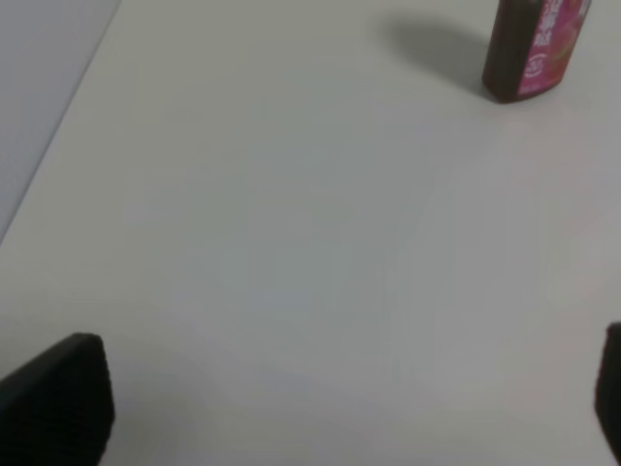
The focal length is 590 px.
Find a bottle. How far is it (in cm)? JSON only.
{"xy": [536, 31], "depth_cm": 42.0}
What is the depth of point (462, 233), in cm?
40.5
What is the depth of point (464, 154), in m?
0.454
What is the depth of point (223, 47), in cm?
56.3
